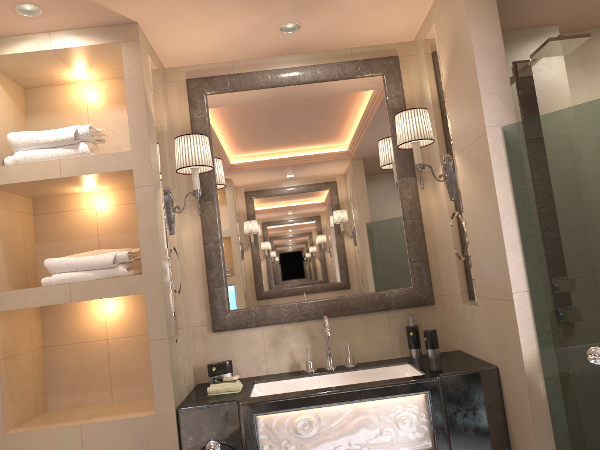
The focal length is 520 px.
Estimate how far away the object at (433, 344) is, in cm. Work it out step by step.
Endpoints: (429, 329), (434, 360)
Real span ≈ 14.9 cm
Span in pixels = √((434 - 429)² + (360 - 329)²) = 31 px
Depth = focal length · real span / span in pixels = 520 · 14.9 / 31 = 249.9 cm
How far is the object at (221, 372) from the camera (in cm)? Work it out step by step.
Endpoints: (207, 374), (232, 369)
Real span ≈ 12.2 cm
Span in pixels = √((232 - 207)² + (374 - 369)²) = 25 px
Depth = focal length · real span / span in pixels = 520 · 12.2 / 25 = 253.8 cm
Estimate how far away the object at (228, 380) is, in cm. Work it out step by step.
Endpoints: (213, 380), (239, 378)
Real span ≈ 12.2 cm
Span in pixels = √((239 - 213)² + (380 - 378)²) = 26 px
Depth = focal length · real span / span in pixels = 520 · 12.2 / 26 = 244.0 cm
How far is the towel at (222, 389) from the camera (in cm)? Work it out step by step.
Endpoints: (207, 390), (242, 386)
Real span ≈ 16.0 cm
Span in pixels = √((242 - 207)² + (390 - 386)²) = 35 px
Depth = focal length · real span / span in pixels = 520 · 16.0 / 35 = 237.7 cm
